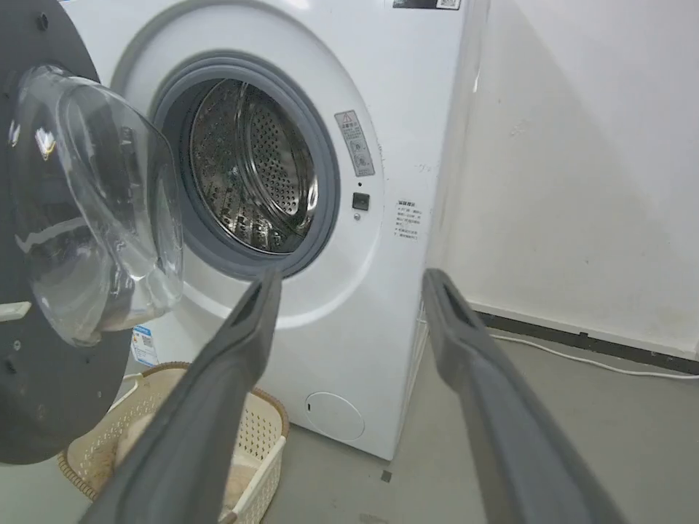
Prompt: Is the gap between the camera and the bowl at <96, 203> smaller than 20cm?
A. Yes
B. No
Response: B

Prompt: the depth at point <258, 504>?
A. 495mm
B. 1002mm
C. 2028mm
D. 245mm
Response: A

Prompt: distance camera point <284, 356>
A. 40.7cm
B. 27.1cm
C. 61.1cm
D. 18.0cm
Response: C

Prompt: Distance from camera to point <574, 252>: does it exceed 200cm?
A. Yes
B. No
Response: B

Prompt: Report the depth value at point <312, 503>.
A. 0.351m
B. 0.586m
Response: B

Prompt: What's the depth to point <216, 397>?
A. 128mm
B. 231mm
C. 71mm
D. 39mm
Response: C

